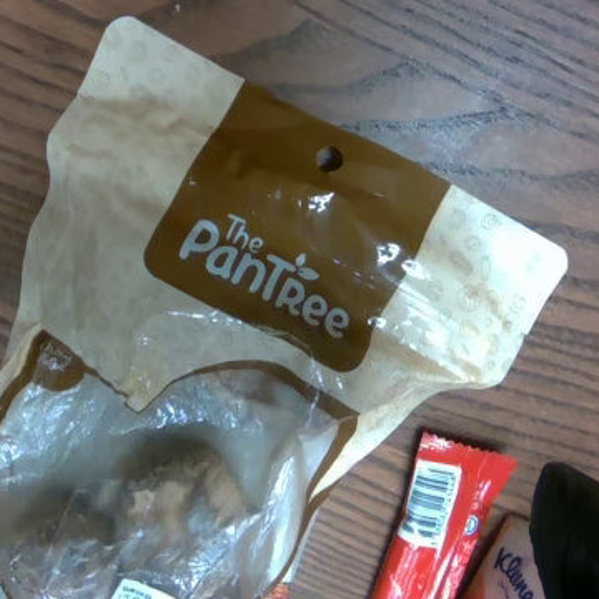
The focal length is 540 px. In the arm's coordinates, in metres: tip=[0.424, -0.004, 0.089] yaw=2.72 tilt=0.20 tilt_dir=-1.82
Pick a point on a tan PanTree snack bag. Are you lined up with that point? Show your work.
Tan PanTree snack bag: pixel (277, 285)
Spot straight below the gripper: (247, 357)
Offset right in the image ~ 0.008 m
Offset up in the image ~ 0.022 m
Image right, in the arm's axes = (cos(yaw), sin(yaw)) = (cos(2.72), sin(2.72)) = (-0.912, 0.409)
Image up, in the arm's axes = (-sin(yaw), cos(yaw)) = (-0.409, -0.912)
Move = offset right * image right + offset up * image up = 0.008 * (-0.912, 0.409) + 0.022 * (-0.409, -0.912) = (-0.016, -0.017) m
Goal = tip + move = (0.424, -0.004) + (-0.016, -0.017) = (0.408, -0.021) m
Distance to move = sqrt((-0.016)**2 + (-0.017)**2) = 0.023 m
Lined up (within 0.02 m)? 0.023 >= 0.02, so no
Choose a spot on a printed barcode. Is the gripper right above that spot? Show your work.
Printed barcode: pixel (435, 481)
Spot straight below the gripper: (247, 357)
Offset right in the image ~ 0.065 m
Offset up in the image ~ -0.053 m
Image right, in the arm's axes = (cos(yaw), sin(yaw)) = (cos(2.72), sin(2.72)) = (-0.912, 0.409)
Image up, in the arm's axes = (-sin(yaw), cos(yaw)) = (-0.409, -0.912)
Move = offset right * image right + offset up * image up = 0.065 * (-0.912, 0.409) + (-0.053) * (-0.409, -0.912) = (-0.038, 0.075) m
Goal = tip + move = (0.424, -0.004) + (-0.038, 0.075) = (0.386, 0.071) m
Distance to move = sqrt((-0.038)**2 + 0.075**2) = 0.084 m
Lined up (within 0.02 m)? 0.084 >= 0.02, so no
